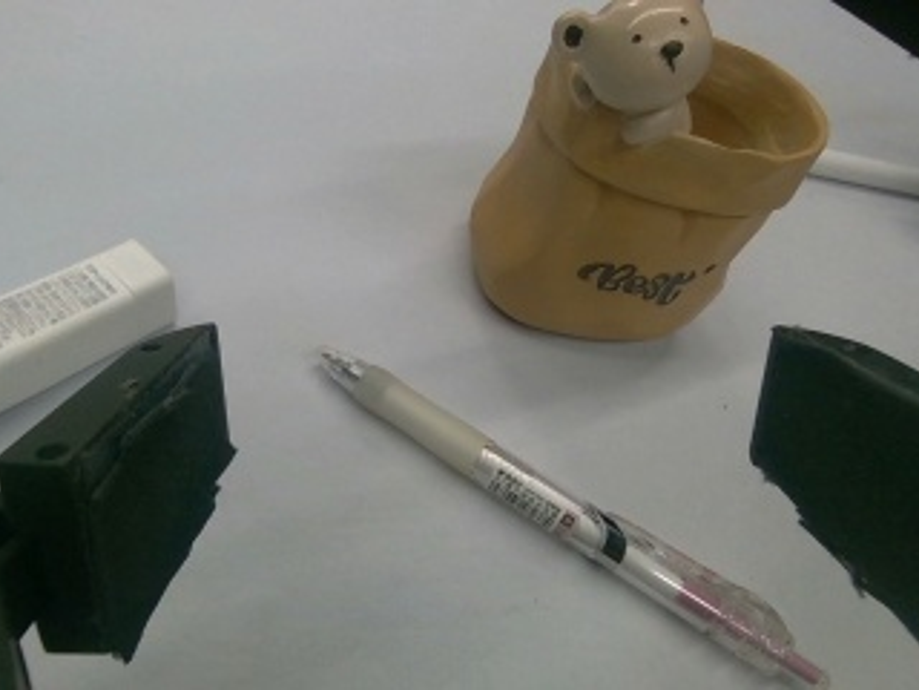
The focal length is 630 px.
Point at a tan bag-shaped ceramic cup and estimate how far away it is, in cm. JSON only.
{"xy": [641, 202], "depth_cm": 16.0}
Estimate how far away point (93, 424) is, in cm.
6.7
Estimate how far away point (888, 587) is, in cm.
7.4
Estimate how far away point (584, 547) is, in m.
0.155
